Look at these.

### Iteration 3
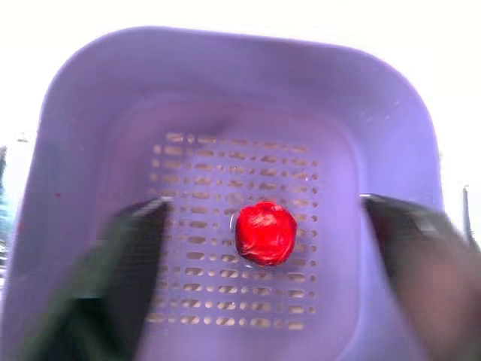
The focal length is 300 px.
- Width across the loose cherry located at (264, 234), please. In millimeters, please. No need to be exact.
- 31 mm

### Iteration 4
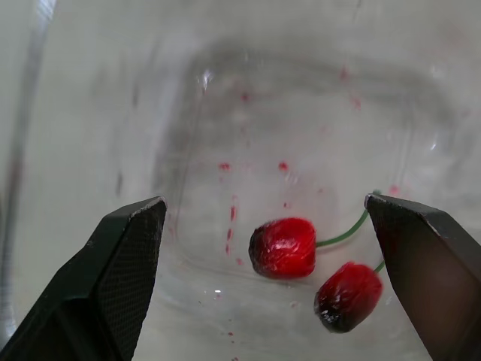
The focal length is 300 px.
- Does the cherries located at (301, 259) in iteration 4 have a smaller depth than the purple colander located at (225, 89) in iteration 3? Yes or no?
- yes
